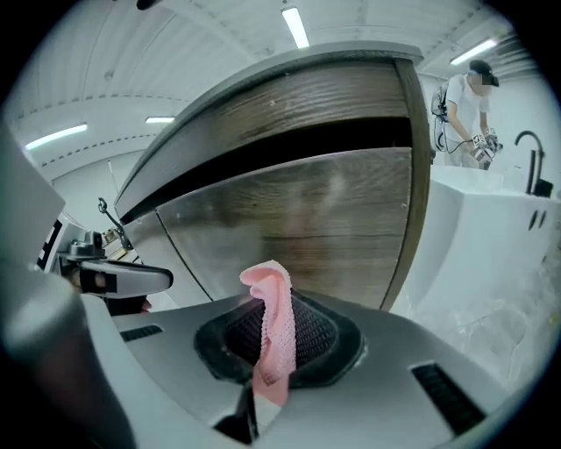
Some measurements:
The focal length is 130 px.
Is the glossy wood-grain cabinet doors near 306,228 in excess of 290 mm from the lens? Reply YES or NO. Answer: NO
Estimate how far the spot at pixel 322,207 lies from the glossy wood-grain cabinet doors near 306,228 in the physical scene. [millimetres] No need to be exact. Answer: The glossy wood-grain cabinet doors near 306,228 and the spot at pixel 322,207 sit about 27 mm from each other.
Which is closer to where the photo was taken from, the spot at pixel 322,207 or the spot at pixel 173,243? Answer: Comparing the spot at pixel 322,207 and the spot at pixel 173,243, the smaller distance from the camera belongs to the spot at pixel 322,207.
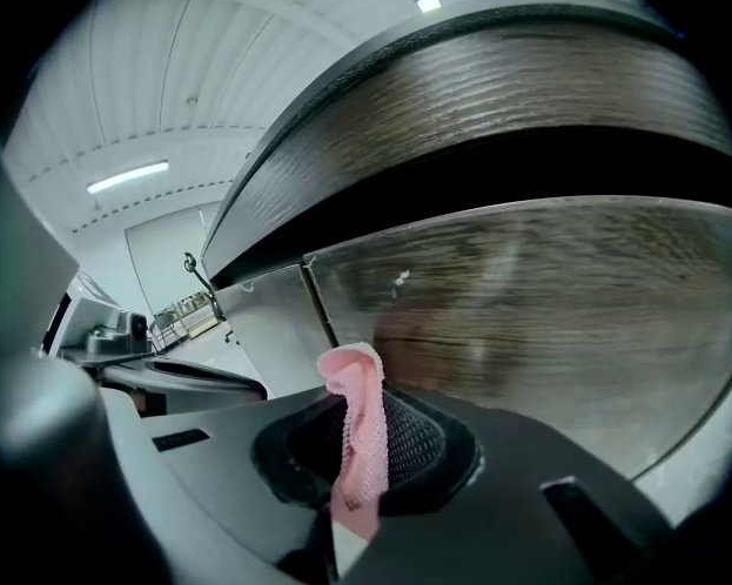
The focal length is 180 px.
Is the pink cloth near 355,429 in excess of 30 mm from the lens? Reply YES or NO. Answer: YES
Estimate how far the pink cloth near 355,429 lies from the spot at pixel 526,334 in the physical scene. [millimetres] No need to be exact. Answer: The spot at pixel 526,334 and the pink cloth near 355,429 sit about 99 mm from each other.
